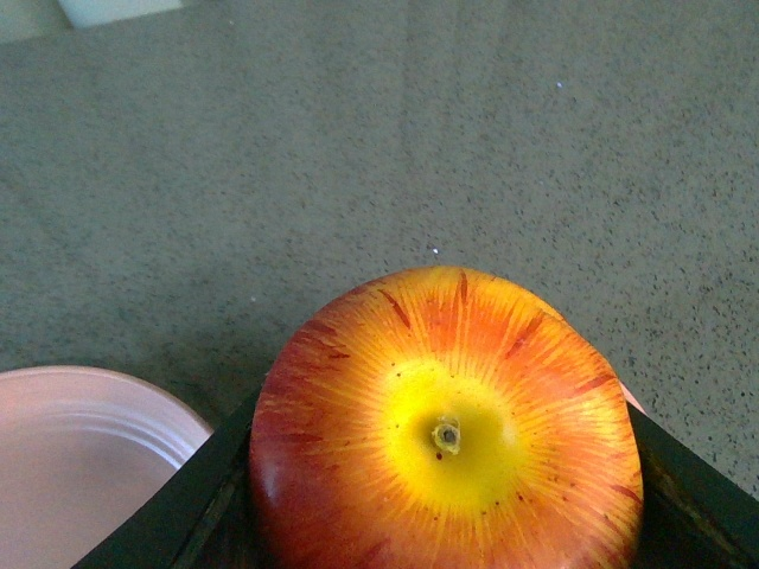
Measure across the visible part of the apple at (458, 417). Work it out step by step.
Actual size: about 5.8 cm
Edges: (254, 417), (627, 417)
Size in pixels = 627 - 254 = 373 px
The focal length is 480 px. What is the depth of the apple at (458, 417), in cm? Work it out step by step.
Distance = focal length * actual size / size in pixels = 480 * 5.8 / 373 = 7.5 cm
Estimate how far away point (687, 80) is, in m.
0.357
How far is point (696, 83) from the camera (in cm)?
35.5
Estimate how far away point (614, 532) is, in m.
0.065
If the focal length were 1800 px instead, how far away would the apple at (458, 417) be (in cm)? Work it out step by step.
Distance = focal length * actual size / size in pixels = 1800 * 5.8 / 373 = 28.0 cm
